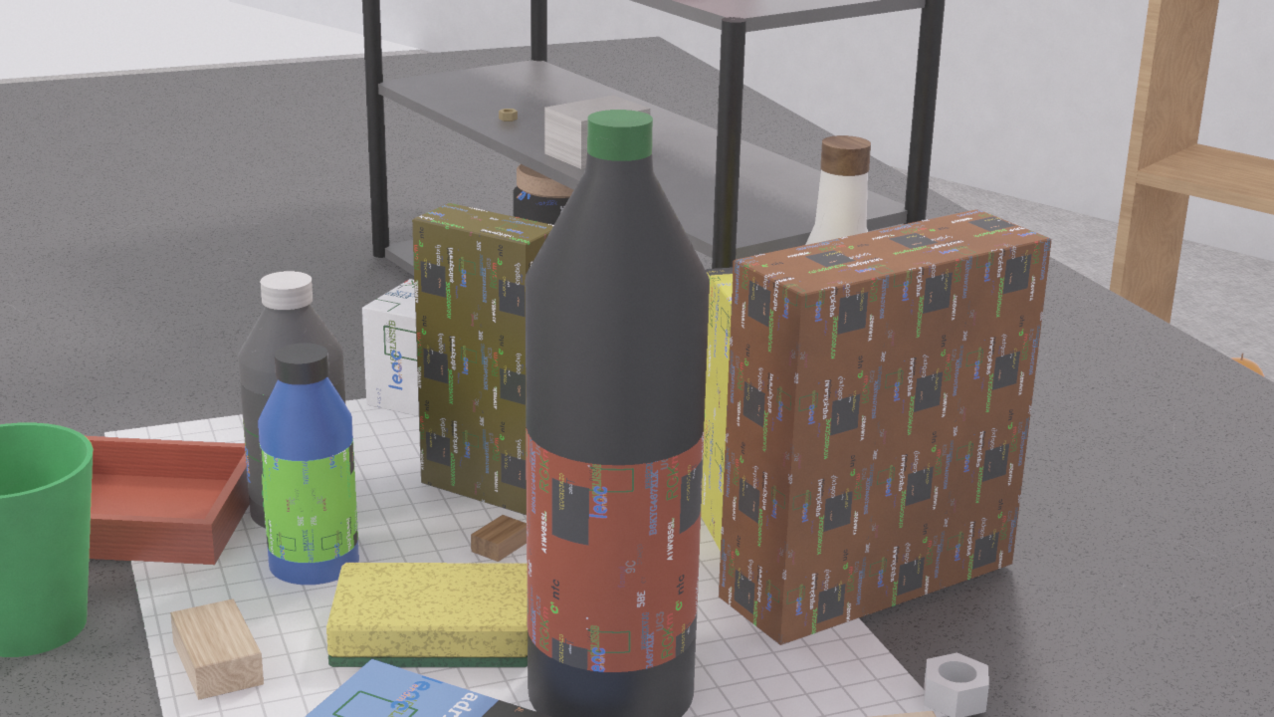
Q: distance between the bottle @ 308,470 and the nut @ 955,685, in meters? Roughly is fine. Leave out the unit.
0.38
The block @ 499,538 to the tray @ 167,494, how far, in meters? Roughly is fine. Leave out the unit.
0.23
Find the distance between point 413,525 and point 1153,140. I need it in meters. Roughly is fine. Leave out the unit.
1.50
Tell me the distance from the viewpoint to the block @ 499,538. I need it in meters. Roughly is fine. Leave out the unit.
1.04
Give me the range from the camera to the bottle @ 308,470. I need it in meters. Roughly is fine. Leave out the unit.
0.98
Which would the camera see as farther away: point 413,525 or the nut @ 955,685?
point 413,525
